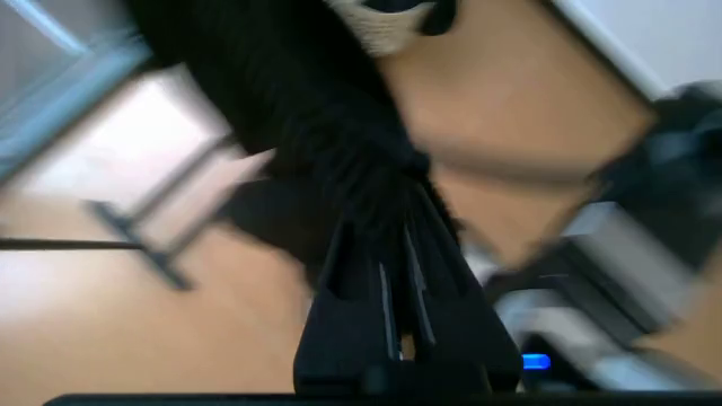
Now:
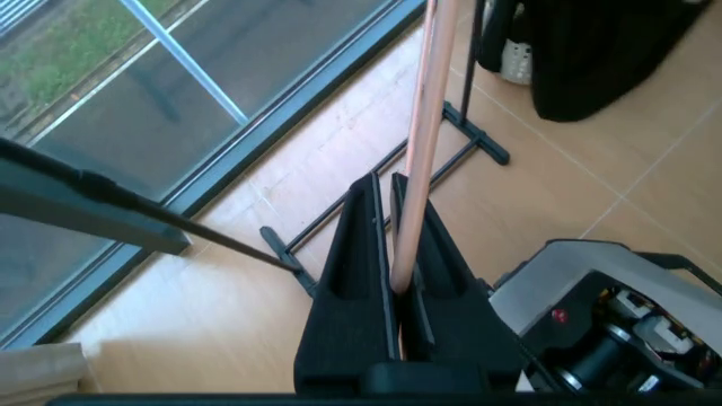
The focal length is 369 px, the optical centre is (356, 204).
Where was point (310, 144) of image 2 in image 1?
[142, 107]
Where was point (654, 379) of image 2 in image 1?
hidden
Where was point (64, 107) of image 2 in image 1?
out of view
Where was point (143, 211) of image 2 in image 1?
out of view
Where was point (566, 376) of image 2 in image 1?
hidden
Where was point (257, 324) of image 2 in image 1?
[97, 303]
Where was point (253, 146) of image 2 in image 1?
[66, 107]
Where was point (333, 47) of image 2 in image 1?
out of view
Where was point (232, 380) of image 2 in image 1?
[73, 363]
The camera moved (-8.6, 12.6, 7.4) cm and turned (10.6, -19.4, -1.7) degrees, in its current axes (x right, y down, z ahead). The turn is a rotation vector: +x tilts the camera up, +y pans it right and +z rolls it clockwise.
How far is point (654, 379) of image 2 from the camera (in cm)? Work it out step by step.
Same point in image 1: hidden, so can't triangulate
Estimated depth ≈ 69.9 cm
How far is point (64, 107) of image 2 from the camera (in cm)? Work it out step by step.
Same point in image 1: out of view, so can't triangulate
Estimated depth ≈ 88.4 cm
